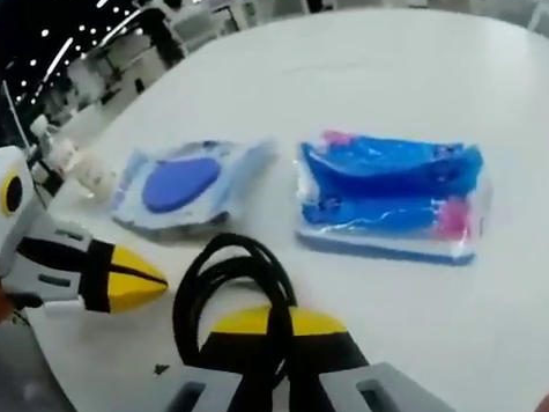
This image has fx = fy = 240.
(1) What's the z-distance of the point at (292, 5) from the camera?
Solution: around 1.556 meters
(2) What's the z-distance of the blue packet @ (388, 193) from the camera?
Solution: around 0.153 meters
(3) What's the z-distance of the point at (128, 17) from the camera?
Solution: around 3.086 meters
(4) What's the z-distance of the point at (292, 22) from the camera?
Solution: around 0.707 meters
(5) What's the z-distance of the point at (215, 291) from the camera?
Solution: around 0.170 meters
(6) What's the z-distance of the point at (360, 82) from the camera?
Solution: around 0.287 meters
